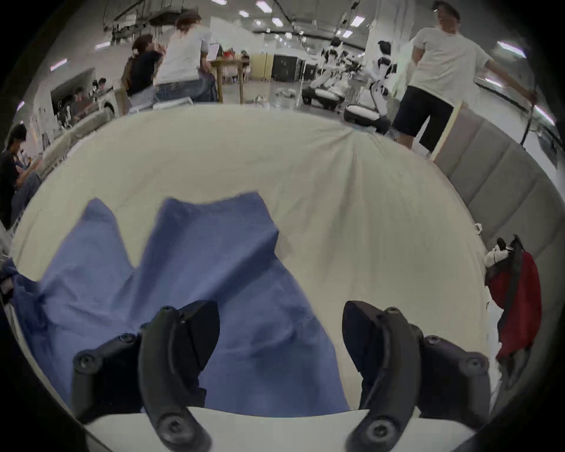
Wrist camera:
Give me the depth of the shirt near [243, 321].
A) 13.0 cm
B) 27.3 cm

A

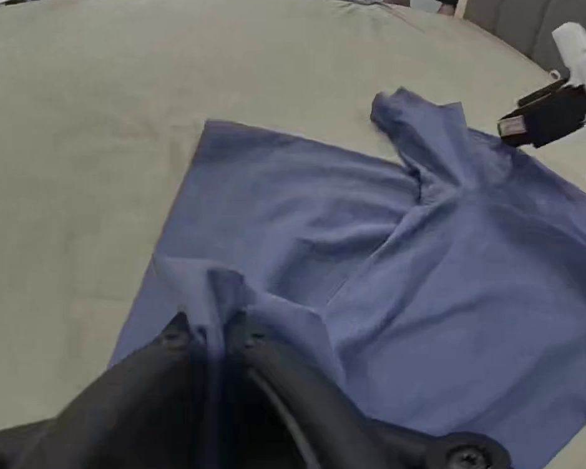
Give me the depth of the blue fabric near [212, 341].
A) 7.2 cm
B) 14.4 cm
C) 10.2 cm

C

